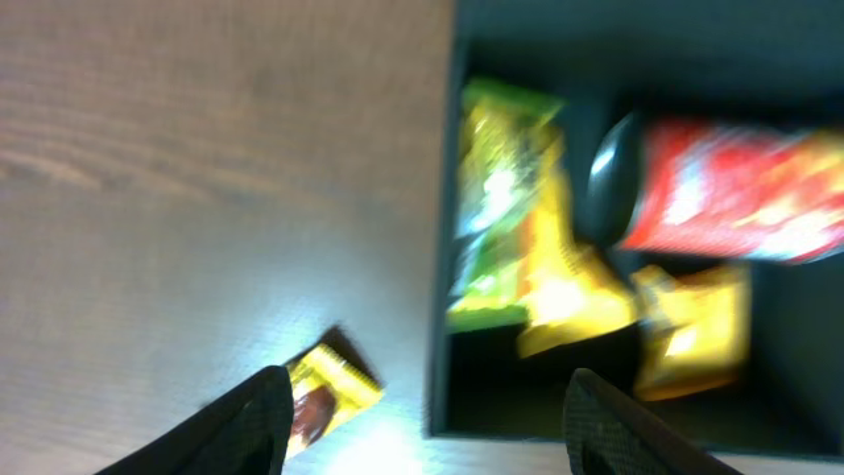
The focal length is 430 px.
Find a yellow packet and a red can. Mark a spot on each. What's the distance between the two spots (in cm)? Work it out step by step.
Yellow packet: at (335, 393), depth ≈ 26.0 cm
Red can: at (740, 185), depth ≈ 18.3 cm
Gap across the image ≈ 22.4 cm
Depth gap = 26.0 − 18.3 = 7.7 cm
Total distance = √(gap across the image² + depth gap²) = √(22.4² + 7.7²) = 23.7 cm
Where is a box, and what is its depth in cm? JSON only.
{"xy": [620, 54], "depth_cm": 19.6}
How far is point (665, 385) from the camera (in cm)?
24.0
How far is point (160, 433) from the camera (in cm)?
28.2
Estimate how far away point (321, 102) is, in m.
0.26
